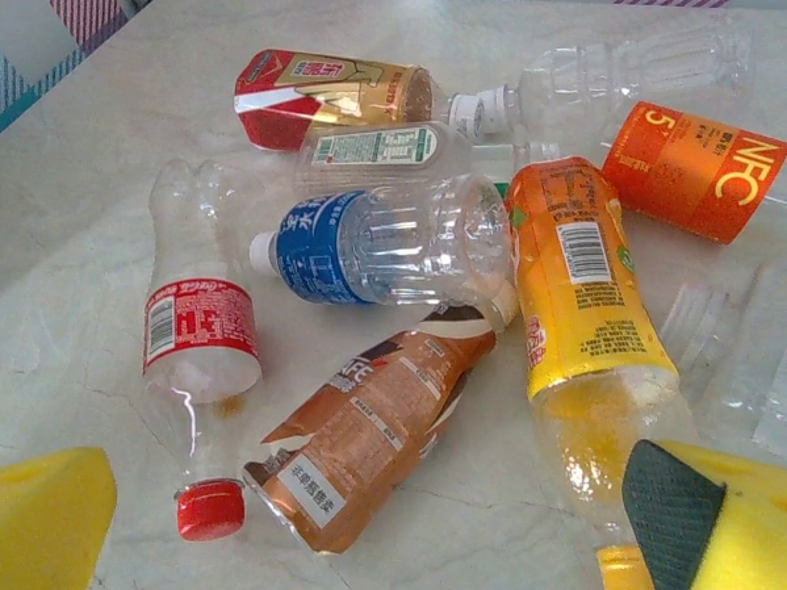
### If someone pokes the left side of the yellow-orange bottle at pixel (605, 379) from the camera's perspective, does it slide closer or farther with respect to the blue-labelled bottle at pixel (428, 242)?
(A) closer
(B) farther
B

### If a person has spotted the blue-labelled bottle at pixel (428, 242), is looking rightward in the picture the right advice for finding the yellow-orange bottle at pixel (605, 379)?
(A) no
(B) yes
B

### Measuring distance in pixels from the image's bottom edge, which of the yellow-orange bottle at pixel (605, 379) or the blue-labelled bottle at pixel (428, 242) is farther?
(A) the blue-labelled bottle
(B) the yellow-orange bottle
A

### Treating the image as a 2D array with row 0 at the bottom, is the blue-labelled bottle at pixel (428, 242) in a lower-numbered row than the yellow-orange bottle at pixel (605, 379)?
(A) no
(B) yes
A

